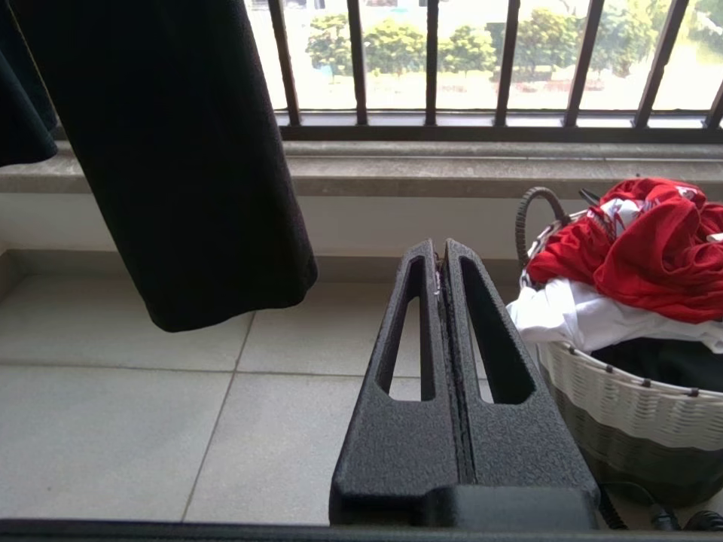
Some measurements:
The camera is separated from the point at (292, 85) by 88.0 cm.
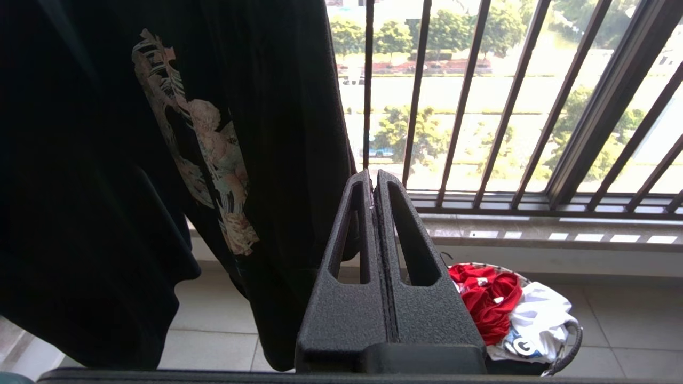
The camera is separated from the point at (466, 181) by 115.0 cm.
